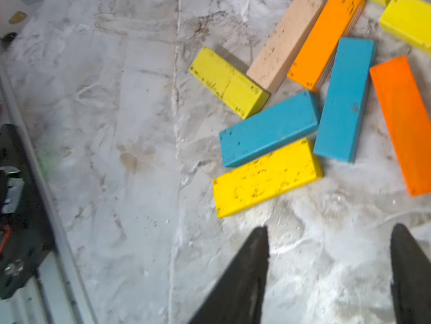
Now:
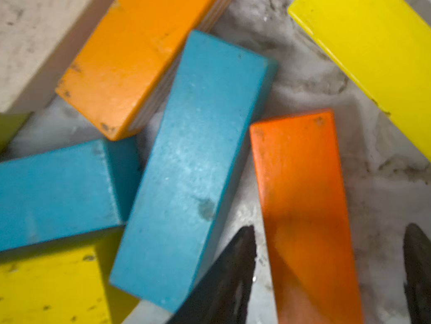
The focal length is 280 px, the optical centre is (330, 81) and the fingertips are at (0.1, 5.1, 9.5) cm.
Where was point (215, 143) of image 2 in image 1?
[355, 80]
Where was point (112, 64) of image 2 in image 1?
[309, 59]
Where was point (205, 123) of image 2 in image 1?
[349, 74]
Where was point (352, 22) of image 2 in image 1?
[407, 16]
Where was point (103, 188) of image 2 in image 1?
[309, 109]
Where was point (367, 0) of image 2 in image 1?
[411, 7]
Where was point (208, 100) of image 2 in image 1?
[350, 63]
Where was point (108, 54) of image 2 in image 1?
[307, 55]
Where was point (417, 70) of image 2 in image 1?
out of view
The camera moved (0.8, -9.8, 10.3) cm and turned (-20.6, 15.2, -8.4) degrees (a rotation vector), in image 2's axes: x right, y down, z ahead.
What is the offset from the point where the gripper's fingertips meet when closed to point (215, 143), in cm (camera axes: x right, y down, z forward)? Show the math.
Match in image 1: (355, 80)
Lens distortion: small
Corrected for the turn = (355, 80) rotated by (20.6, -15.2, 8.4) degrees = (287, -28)
Disparity in y = -28 - 143 = -171 px
Pixels from centre = -28 - 81 = -109 px
Depth = (focal length * move down - pixels from centre * move ahead) / disparity = (280 * (-9.8) - (-109) * 10.3) / (-171) = (-2744 - (-1122.7)) / (-171) = -1621.3 / (-171) = 9.5 cm
Right of the camera ≈ -3.9 cm
Down from the camera ≈ 1.9 cm
Offset = (right, down, depth) - fingertips = (-3.9, 1.9, 9.5) - (0.1, 5.1, 9.5) = (-4.0, -3.2, 0.0) cm
Between the fingers? no
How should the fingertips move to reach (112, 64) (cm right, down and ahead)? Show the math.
Match in image 1: (309, 59)
Lens distortion: small
Corrected for the turn = (309, 59) rotated by (20.6, -15.2, 8.4) degrees = (236, -65)
Disparity in y = -65 - 64 = -129 px
Pixels from centre = -65 - 81 = -146 px
Depth = (focal length * move down - pixels from centre * move ahead) / disparity = (280 * (-9.8) - (-146) * 10.3) / (-129) = (-2744 - (-1503.8)) / (-129) = -1240.2 / (-129) = 9.6 cm
Right of the camera = (x - centre x) * depth / focal length = (112 - 330) * 9.6 / 280 = -7.5 cm
Down from the camera = (y - centre y) * depth / focal length = (64 - 81) * 9.6 / 280 = -0.6 cm
Offset = (right, down, depth) - fingertips = (-7.5, -0.6, 9.6) - (0.1, 5.1, 9.5) = (-7.6, -5.7, 0.1) cm
Between the fingers? no
